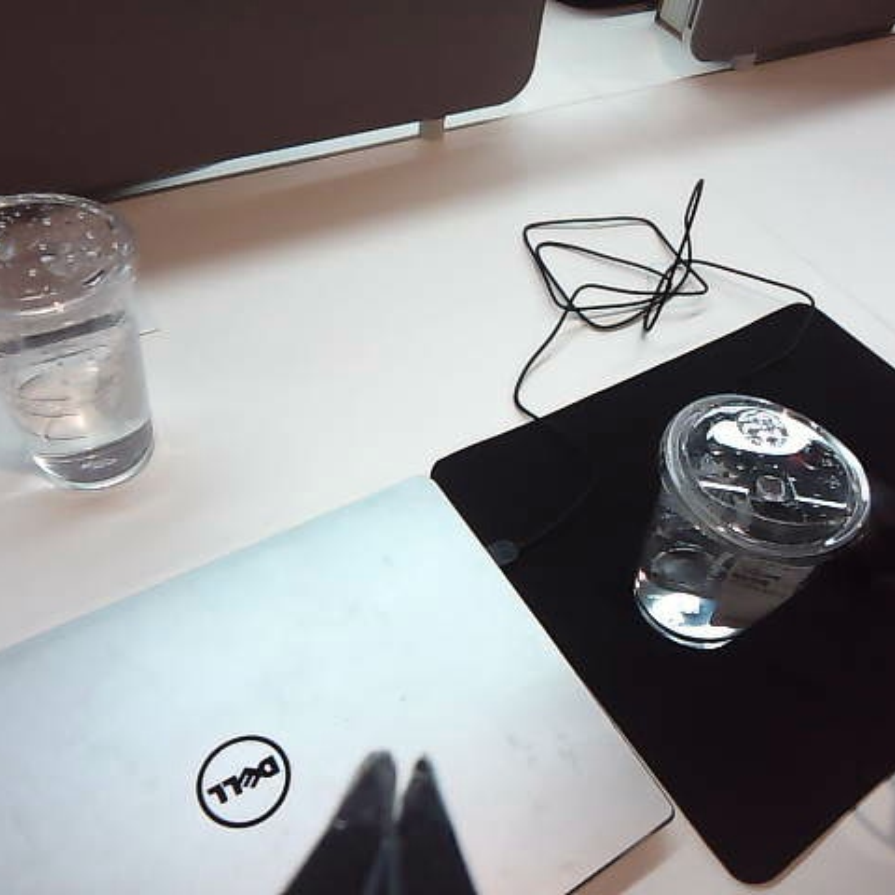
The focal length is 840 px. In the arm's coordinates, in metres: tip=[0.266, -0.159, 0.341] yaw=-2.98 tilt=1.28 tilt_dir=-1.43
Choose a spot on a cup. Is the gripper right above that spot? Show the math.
Cup: at (746, 517)
Going straight down, the gripper lands: below the picture
Error right in the picture ≈ 0.139 m
Error up in the picture ≈ 0.206 m
Picture right, in the arm's axes = (cos(yaw), sin(yaw)) = (cos(-2.98), sin(-2.98)) = (-0.987, -0.161)
Picture up, in the arm's axes = (-sin(yaw), cos(yaw)) = (0.161, -0.987)
Move = error right * picture right + error up * picture up = 0.139 * (-0.987, -0.161) + 0.206 * (0.161, -0.987) = (-0.104, -0.226) m
Goal = tip + move = (0.266, -0.159) + (-0.104, -0.226) = (0.162, -0.385) m
Distance to move = sqrt((-0.104)^2 + (-0.226)^2) = 0.249 m
Lined up (within 0.02 m)? 0.249 >= 0.02, so no
